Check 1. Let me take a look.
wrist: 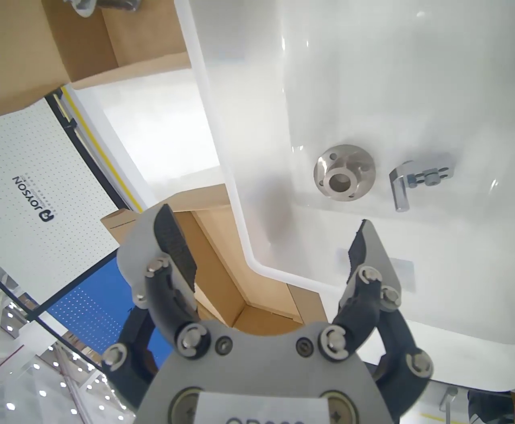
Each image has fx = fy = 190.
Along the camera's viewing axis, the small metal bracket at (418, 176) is 14.4 cm out.
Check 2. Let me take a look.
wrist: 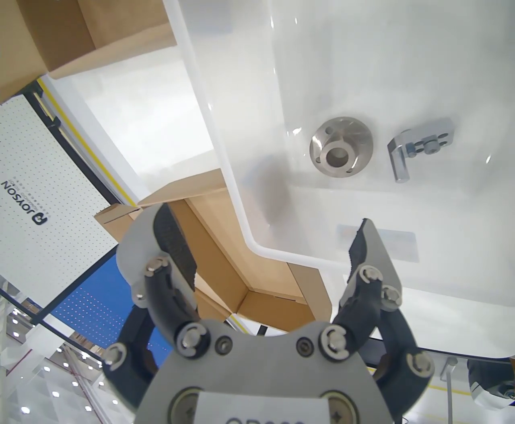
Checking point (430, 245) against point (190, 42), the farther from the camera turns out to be point (430, 245).
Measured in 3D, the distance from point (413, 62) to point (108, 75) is 31.8 cm.
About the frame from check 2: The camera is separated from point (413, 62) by 12.0 cm.
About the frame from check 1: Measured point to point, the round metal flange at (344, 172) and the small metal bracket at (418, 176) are 5.5 cm apart.
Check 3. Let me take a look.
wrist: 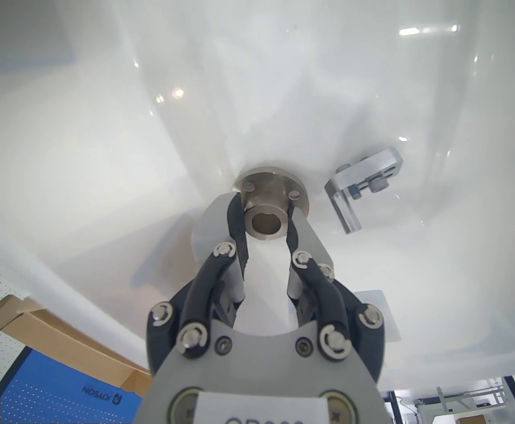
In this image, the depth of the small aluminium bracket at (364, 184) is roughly 11.5 cm.
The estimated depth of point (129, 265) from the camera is 20.7 cm.
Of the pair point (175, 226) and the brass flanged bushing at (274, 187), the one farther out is point (175, 226).
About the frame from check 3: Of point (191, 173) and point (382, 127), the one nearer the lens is point (382, 127).
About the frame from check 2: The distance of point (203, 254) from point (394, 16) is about 37.6 cm.
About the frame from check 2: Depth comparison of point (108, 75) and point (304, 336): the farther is point (108, 75).
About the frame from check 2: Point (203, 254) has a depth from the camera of 36.4 cm.
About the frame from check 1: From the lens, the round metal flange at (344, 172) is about 16.8 cm away.
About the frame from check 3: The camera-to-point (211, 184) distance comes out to 13.9 cm.
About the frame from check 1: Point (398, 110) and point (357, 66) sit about 4.4 cm from each other.
